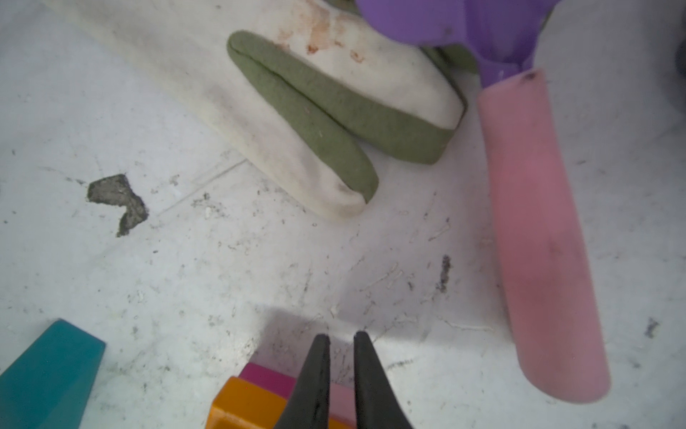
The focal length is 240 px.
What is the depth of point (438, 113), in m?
0.09
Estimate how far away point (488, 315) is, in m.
0.10
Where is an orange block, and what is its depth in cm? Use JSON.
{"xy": [246, 407], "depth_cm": 9.0}
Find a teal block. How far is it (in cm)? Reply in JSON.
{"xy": [55, 392], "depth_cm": 11.0}
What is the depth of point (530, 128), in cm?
6.9
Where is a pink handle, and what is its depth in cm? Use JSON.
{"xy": [541, 249], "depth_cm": 7.3}
